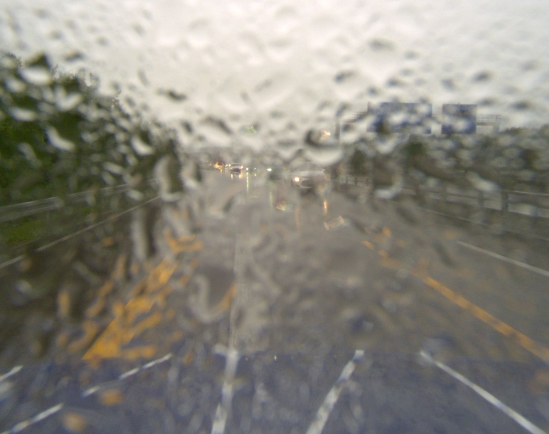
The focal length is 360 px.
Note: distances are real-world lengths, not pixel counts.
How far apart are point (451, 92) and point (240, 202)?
1886 inches

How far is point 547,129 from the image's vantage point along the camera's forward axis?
51541 millimetres

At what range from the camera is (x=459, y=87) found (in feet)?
170

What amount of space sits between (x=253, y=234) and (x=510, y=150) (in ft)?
183

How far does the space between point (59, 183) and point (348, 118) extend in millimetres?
42100

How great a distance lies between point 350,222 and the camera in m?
9.97

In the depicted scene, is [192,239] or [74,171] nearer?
[192,239]

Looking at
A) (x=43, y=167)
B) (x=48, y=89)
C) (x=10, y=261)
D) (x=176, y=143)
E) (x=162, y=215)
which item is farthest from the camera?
(x=176, y=143)

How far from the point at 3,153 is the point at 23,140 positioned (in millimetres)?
1208

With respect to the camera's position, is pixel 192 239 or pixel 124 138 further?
pixel 124 138

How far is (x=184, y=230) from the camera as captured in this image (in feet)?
30.4

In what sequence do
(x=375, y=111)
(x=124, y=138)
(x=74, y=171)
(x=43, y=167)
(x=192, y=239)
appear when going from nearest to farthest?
(x=192, y=239) < (x=43, y=167) < (x=74, y=171) < (x=124, y=138) < (x=375, y=111)

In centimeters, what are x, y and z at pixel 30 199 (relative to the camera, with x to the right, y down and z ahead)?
(-993, -68, 1382)

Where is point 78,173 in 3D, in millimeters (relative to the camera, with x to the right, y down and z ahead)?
(-10285, -2212, 17856)

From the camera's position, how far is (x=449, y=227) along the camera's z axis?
998 centimetres

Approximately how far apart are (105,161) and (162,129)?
113ft

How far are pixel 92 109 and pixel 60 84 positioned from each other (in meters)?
6.68

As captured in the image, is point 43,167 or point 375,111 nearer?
point 43,167

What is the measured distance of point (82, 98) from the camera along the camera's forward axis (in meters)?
20.0

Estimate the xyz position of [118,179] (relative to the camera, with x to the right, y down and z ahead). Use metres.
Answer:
(-11.19, -2.65, 24.75)

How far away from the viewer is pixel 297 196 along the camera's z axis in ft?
64.8

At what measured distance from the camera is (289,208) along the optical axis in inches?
504

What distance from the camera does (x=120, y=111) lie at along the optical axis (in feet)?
80.9
